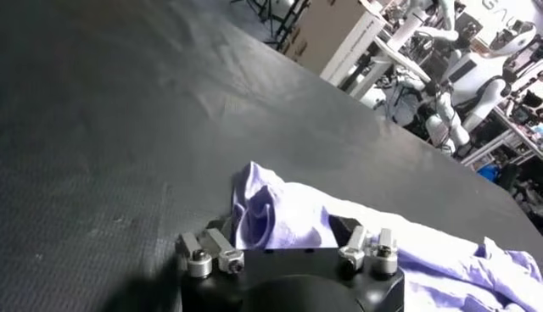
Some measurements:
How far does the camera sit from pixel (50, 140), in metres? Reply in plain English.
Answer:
The range from the camera to pixel (50, 140) is 0.191 m.
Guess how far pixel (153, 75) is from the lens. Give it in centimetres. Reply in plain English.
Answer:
The z-distance from the camera to pixel (153, 75) is 29.1 cm.
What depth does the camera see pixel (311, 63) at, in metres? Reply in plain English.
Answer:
Pixel (311, 63) appears at a camera distance of 1.412 m.
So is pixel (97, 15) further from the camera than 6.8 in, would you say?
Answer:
yes
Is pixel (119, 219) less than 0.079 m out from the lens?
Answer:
no
